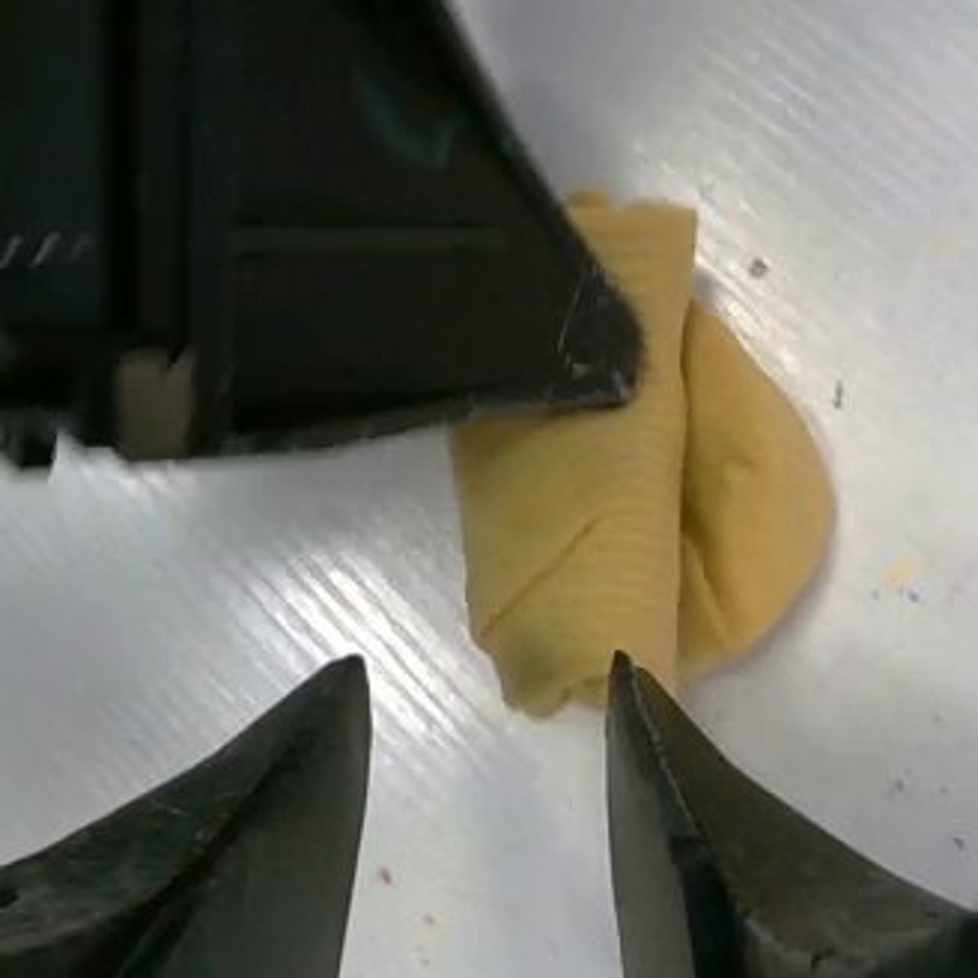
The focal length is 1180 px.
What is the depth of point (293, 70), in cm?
13.0
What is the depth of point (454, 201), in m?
0.149
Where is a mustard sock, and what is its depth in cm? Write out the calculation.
Location: (657, 526)
Endpoints: (464, 523), (763, 374)
Apparent size = √((763 − 464)² + (523 − 374)²) = 334 px
Real size ≈ 5.4 cm
Depth = focal length × real size ÷ apparent size = 1180 × 5.4 ÷ 334 = 19.1 cm
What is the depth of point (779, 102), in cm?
20.1
